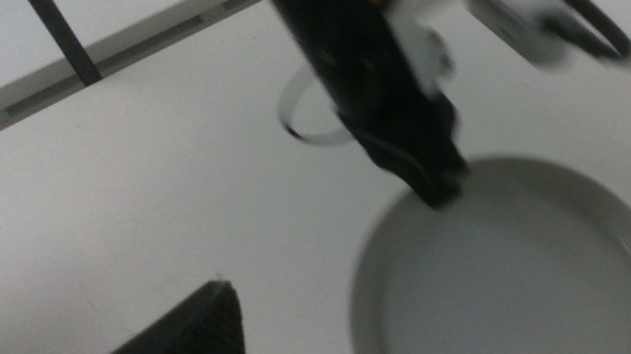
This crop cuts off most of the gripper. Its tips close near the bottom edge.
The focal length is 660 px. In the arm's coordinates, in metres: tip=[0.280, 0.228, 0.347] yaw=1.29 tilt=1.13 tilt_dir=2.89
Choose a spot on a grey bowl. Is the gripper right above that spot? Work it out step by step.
Grey bowl: pixel (526, 287)
Going straight down, the gripper lands: below the image
Error right in the image ~ 0.059 m
Error up in the image ~ 0.215 m
Image right, in the arm's axes = (cos(yaw), sin(yaw)) = (cos(1.29), sin(1.29)) = (0.277, 0.961)
Image up, in the arm's axes = (-sin(yaw), cos(yaw)) = (-0.961, 0.277)
Move = error right * image right + error up * image up = 0.059 * (0.277, 0.961) + 0.215 * (-0.961, 0.277) = (-0.190, 0.116) m
Target = tip + move = (0.280, 0.228) + (-0.190, 0.116) = (0.090, 0.344) m
Distance to move = sqrt((-0.190)**2 + 0.116**2) = 0.223 m
Lined up (within 0.02 m)? 0.223 >= 0.02, so no
